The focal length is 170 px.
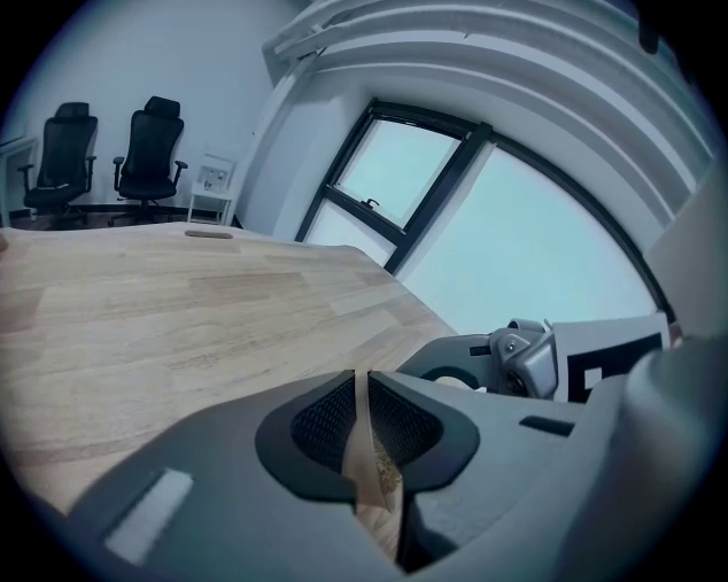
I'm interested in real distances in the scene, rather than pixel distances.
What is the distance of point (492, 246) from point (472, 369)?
1.045m

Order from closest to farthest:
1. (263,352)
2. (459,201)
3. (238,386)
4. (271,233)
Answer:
(238,386) < (263,352) < (459,201) < (271,233)

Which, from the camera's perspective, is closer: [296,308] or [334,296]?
[296,308]

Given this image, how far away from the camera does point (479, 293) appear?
0.913m

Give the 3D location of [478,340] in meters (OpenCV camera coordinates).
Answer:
(0.078, 0.034, 0.103)

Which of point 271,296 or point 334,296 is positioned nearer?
point 271,296

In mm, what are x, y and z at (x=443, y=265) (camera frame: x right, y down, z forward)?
(494, -156, 1009)

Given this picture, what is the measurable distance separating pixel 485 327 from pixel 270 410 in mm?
1164

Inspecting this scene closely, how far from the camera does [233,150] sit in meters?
1.241

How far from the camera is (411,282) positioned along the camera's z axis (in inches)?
44.36

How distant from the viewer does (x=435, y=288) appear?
41.34 inches

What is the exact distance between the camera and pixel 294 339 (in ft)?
0.830

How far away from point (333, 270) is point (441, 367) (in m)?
0.455

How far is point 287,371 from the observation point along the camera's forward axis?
0.205 meters

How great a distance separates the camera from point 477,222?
872mm

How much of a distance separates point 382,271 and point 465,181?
2.545 ft

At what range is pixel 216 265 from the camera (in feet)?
0.876

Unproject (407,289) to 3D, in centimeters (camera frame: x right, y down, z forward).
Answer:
(19.7, -0.5, 77.8)

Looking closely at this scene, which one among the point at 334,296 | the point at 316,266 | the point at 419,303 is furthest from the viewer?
the point at 419,303

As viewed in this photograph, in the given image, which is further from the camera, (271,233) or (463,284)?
(271,233)

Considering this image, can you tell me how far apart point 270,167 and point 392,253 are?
57.51 inches

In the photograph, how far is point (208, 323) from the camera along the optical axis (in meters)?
0.184

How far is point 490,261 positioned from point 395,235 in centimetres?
60.1
